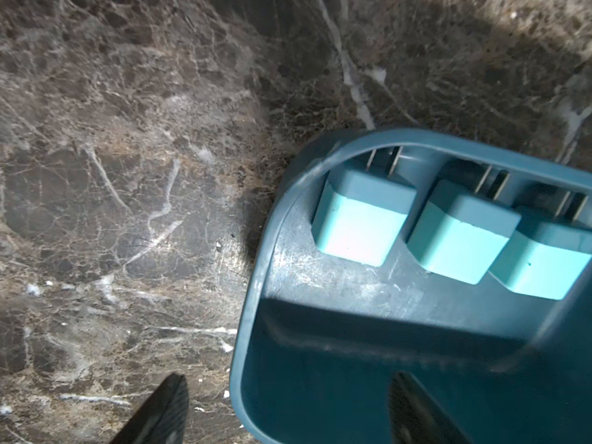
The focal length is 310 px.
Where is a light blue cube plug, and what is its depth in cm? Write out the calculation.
Position in the image: (551, 248)
Endpoints: (527, 294), (561, 219)
Span in pixels = √((561 - 527)² + (294 - 219)²) = 82 px
Real span ≈ 4.2 cm
Distance = focal length · real span / span in pixels = 310 · 4.2 / 82 = 15.9 cm
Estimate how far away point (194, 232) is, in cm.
18.3
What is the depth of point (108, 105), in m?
0.155
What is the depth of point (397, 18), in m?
0.152
